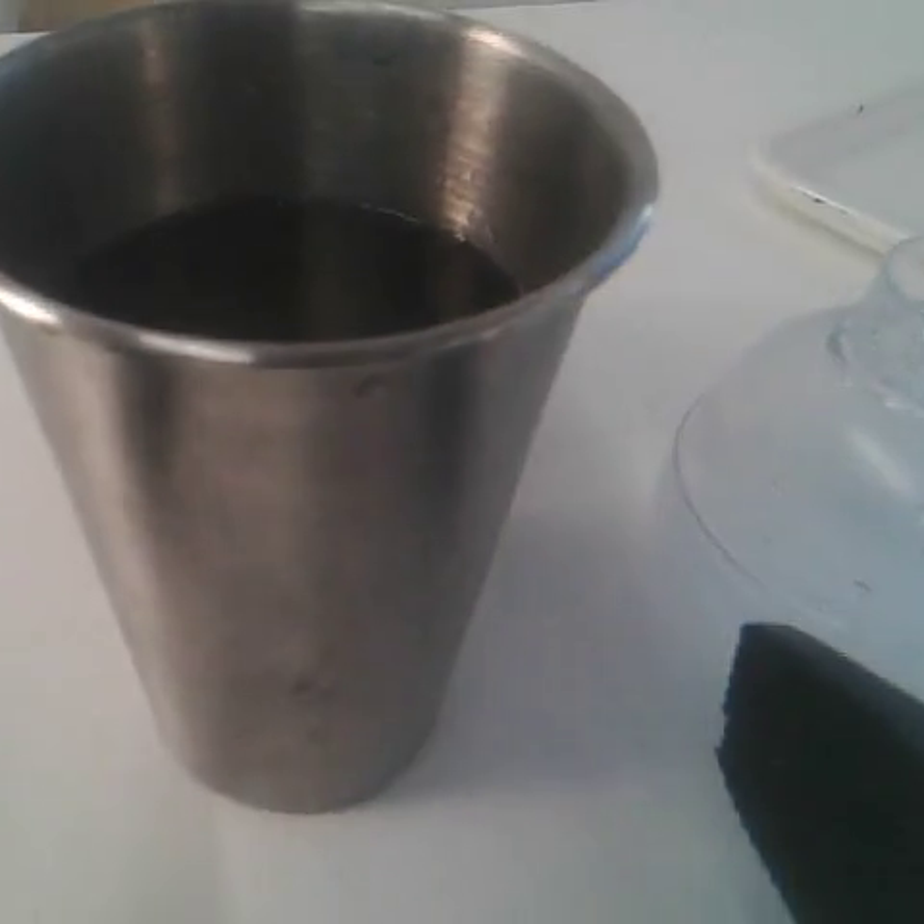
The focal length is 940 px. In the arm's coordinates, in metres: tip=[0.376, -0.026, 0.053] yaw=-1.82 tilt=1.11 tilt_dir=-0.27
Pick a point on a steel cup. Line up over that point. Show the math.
Steel cup: at (301, 480)
Spot straight below the gripper: (325, 860)
Gap right in the image ≈ -0.008 m
Gap up in the image ≈ 0.005 m
Image right, in the arm's axes = (cos(yaw), sin(yaw)) = (cos(-1.82), sin(-1.82)) = (-0.247, -0.969)
Image up, in the arm's axes = (-sin(yaw), cos(yaw)) = (0.969, -0.247)
Move = gap right × image right + gap up × image up = -0.008 × (-0.247, -0.969) + 0.005 × (0.969, -0.247) = (0.007, 0.007) m
New position = tip + move = (0.376, -0.026) + (0.007, 0.007) = (0.383, -0.019) m
Distance to move = √(0.007² + 0.007²) = 0.010 m
Lined up to begin with (within 0.02 m)? 0.010 < 0.02, so yes
